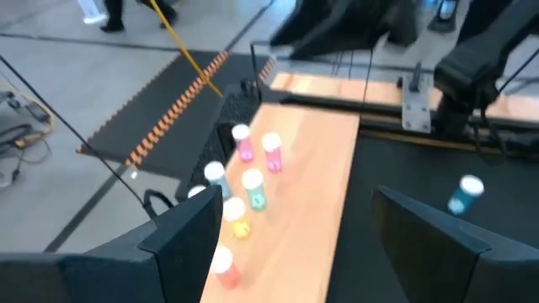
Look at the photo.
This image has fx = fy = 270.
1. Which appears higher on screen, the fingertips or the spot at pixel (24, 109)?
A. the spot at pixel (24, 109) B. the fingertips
A
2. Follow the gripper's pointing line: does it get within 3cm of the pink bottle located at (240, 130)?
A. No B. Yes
A
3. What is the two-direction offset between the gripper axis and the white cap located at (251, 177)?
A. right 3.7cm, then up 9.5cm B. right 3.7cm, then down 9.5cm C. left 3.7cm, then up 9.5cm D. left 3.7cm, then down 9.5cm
D
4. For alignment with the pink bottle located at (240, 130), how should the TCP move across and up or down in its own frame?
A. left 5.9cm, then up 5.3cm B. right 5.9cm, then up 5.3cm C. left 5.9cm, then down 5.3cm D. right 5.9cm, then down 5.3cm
C
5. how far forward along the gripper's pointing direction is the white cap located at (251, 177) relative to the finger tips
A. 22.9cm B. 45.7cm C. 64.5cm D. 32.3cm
A
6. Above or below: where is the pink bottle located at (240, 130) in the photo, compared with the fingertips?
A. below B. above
B
